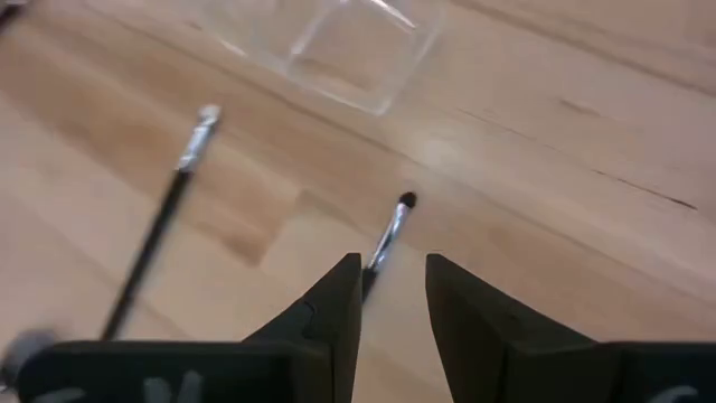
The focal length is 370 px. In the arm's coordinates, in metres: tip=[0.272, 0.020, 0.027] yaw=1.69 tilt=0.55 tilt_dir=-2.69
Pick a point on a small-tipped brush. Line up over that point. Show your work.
Small-tipped brush: pixel (392, 228)
Spot straight below the gripper: (405, 263)
Gap right in the picture ~ -0.005 m
Gap up in the picture ~ 0.015 m
Picture right, in the arm's axes = (cos(yaw), sin(yaw)) = (cos(1.69), sin(1.69)) = (-0.119, 0.993)
Picture up, in the arm's axes = (-sin(yaw), cos(yaw)) = (-0.993, -0.119)
Move = gap right * picture right + gap up * picture up = -0.005 * (-0.119, 0.993) + 0.015 * (-0.993, -0.119) = (-0.014, -0.007) m
New position = tip + move = (0.272, 0.020) + (-0.014, -0.007) = (0.258, 0.013) m
Length of the move = sqrt((-0.014)**2 + (-0.007)**2) = 0.016 m
Lined up before the move (within 0.02 m)? 0.016 < 0.02, so yes
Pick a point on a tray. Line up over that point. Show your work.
Tray: pixel (341, 50)
Spot straight below the gripper: (405, 263)
Gap right in the picture ~ -0.030 m
Gap up in the picture ~ 0.102 m
Picture right, in the arm's axes = (cos(yaw), sin(yaw)) = (cos(1.69), sin(1.69)) = (-0.119, 0.993)
Picture up, in the arm's axes = (-sin(yaw), cos(yaw)) = (-0.993, -0.119)
Move = gap right * picture right + gap up * picture up = -0.030 * (-0.119, 0.993) + 0.102 * (-0.993, -0.119) = (-0.098, -0.042) m
New position = tip + move = (0.272, 0.020) + (-0.098, -0.042) = (0.174, -0.022) m
Length of the move = sqrt((-0.098)**2 + (-0.042)**2) = 0.107 m
Lined up before the move (within 0.02 m)? 0.107 >= 0.02, so no
